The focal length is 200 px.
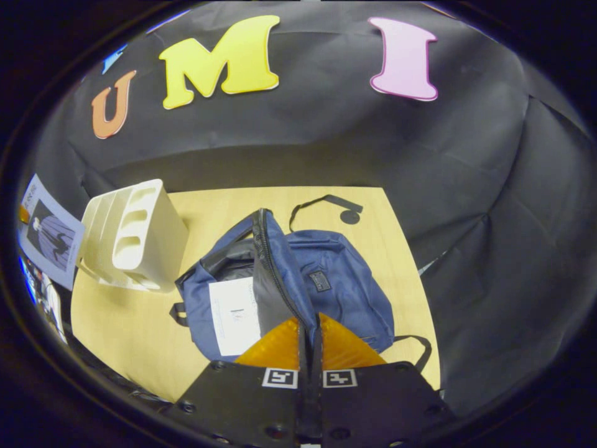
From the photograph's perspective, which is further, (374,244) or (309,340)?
(374,244)

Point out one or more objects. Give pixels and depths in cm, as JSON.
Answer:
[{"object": "blue schoolbag", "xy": [343, 285], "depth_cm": 35.9}, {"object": "white book", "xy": [234, 315], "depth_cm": 34.9}, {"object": "bookshelf", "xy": [135, 237], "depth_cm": 34.0}]

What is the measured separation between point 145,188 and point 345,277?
0.522m

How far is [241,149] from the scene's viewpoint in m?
0.530

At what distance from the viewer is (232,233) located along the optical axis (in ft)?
1.725

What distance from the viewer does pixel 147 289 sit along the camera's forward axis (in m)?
0.407

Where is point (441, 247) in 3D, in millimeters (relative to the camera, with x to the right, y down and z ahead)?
(606, 96, 711)

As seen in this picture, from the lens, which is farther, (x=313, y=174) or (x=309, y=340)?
(x=313, y=174)

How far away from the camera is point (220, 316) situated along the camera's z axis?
346 mm

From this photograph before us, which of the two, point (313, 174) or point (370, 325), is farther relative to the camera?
point (313, 174)

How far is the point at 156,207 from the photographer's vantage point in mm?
379

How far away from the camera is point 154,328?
0.341 meters

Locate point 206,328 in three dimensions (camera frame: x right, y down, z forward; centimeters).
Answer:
(-19.0, 23.0, 33.0)

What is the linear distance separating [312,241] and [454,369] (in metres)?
1.044

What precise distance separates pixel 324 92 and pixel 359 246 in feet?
1.455

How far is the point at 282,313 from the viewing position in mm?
136

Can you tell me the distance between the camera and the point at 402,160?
1.763 feet

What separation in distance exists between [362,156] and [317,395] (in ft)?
1.989
